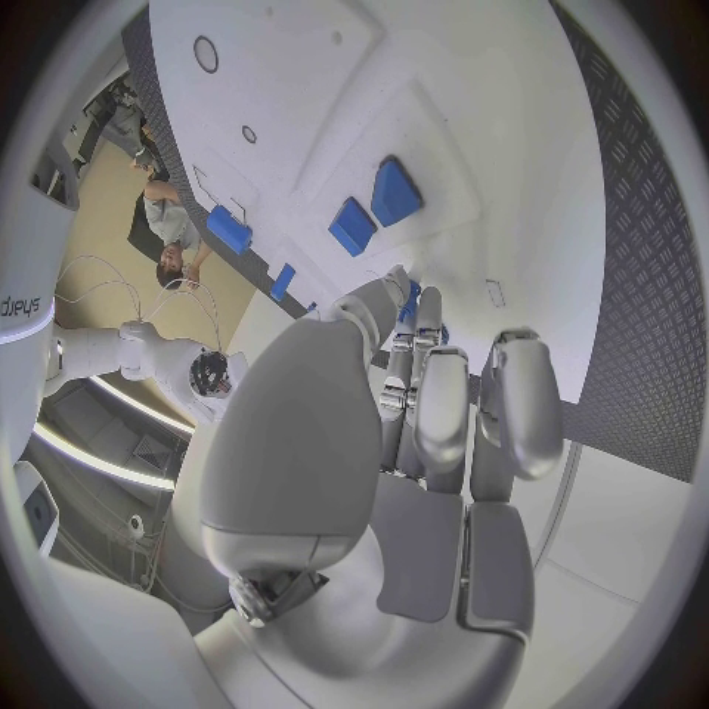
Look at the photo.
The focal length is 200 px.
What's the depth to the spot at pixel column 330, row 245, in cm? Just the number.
17.5
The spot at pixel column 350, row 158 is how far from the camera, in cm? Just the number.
8.0
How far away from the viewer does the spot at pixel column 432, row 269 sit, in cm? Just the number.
12.5
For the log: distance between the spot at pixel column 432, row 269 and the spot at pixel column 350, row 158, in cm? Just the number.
7.6
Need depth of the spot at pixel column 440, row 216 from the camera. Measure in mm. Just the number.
81
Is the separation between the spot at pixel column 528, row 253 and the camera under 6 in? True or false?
true
